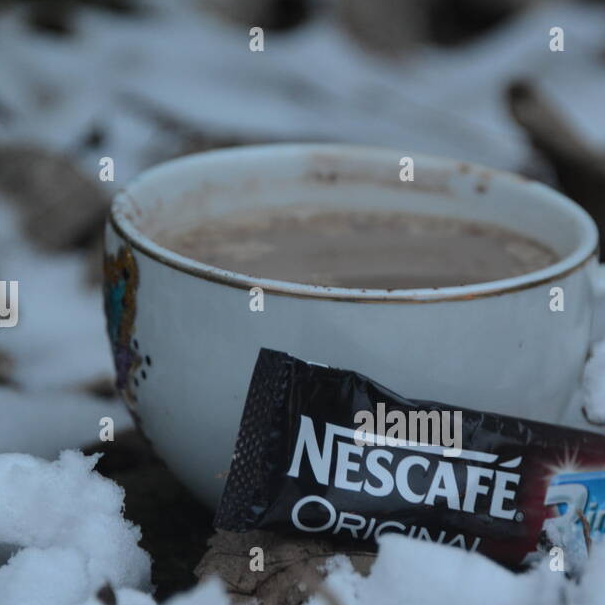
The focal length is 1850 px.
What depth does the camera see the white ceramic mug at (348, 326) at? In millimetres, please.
371
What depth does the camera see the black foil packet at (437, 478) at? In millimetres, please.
369
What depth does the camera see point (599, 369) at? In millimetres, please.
417
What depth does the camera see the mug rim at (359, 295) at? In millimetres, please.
367
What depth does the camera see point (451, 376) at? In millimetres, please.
382
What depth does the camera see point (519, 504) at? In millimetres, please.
375
